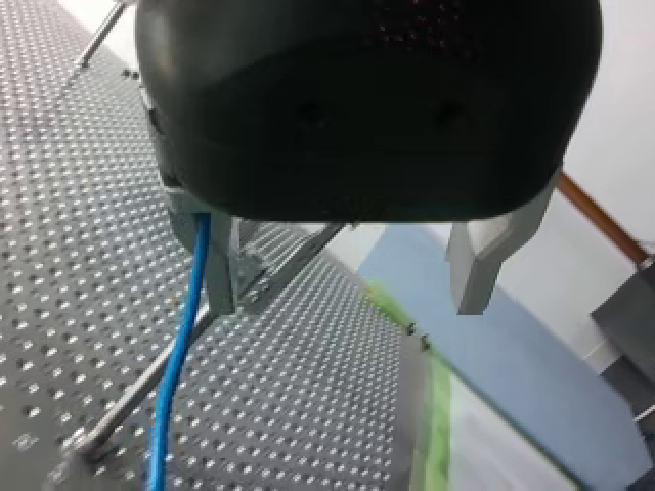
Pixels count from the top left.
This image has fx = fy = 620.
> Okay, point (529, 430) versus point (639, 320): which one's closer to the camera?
point (529, 430)
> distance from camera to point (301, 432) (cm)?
43.0
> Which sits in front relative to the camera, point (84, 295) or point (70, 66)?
point (84, 295)
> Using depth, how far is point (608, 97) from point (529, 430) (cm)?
83.3
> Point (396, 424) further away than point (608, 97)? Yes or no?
No
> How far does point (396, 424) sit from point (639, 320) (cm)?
104.4
